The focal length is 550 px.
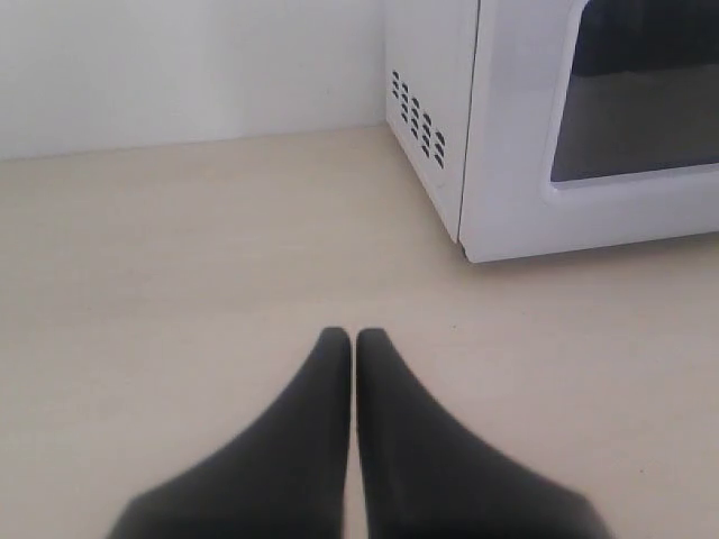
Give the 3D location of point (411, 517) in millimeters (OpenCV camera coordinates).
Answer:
(5, 25, 50)

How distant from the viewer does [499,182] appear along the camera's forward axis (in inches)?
14.57

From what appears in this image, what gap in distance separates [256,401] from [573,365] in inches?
8.06

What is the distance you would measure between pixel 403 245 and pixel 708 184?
23.4cm

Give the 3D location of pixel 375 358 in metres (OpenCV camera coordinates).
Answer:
(0.003, 0.020, 0.098)

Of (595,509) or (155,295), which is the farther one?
(155,295)

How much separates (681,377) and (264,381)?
265mm

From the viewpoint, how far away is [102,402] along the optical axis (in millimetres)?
356

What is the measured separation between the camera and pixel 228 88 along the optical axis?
661 millimetres

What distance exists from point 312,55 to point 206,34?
0.122 metres

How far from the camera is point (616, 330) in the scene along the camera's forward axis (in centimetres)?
38.9

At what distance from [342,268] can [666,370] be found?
243 mm

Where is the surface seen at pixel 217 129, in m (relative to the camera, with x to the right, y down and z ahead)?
(-0.174, -0.143, 0.688)

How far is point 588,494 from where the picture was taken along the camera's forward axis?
29.0 centimetres

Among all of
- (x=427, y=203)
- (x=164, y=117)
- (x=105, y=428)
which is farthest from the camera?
(x=164, y=117)

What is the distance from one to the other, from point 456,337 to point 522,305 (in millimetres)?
61

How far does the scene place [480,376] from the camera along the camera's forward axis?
0.359 m

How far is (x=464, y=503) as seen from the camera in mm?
53

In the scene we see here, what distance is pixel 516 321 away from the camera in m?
0.398

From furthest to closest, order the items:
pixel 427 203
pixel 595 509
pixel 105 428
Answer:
pixel 427 203 > pixel 105 428 > pixel 595 509

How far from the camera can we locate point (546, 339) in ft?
1.255

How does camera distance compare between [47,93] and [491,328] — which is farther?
[47,93]
